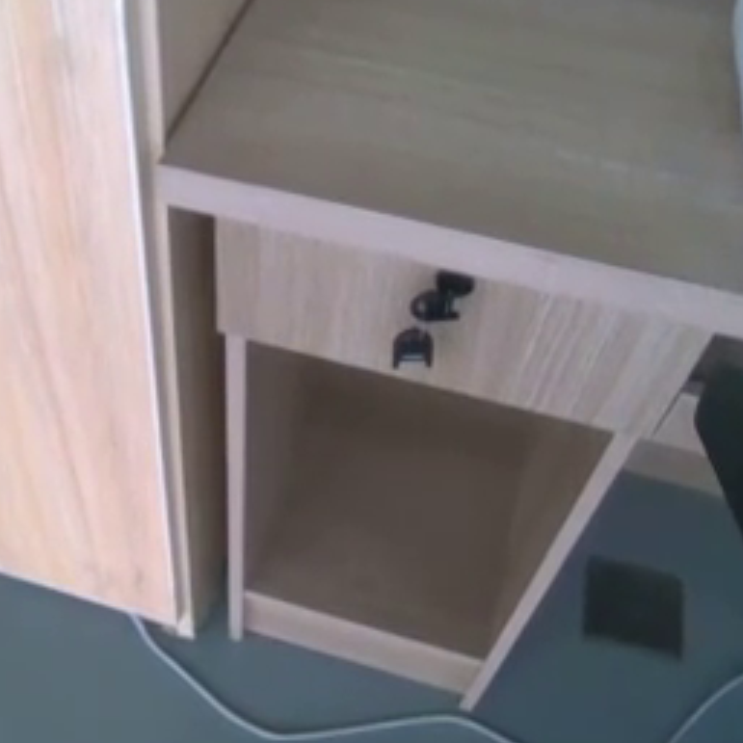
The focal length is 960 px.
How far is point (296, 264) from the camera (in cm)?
57.0
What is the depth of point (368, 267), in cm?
56.0
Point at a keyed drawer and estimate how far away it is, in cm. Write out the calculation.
Pixel: (562, 357)
Endpoints: (219, 271), (681, 386)
Apparent size = sqrt((681 - 219)^2 + (386 - 271)^2) = 476 px
Actual size: about 28.6 cm
Depth = focal length * actual size / apparent size = 960 * 28.6 / 476 = 57.7 cm
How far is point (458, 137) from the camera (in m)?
0.551
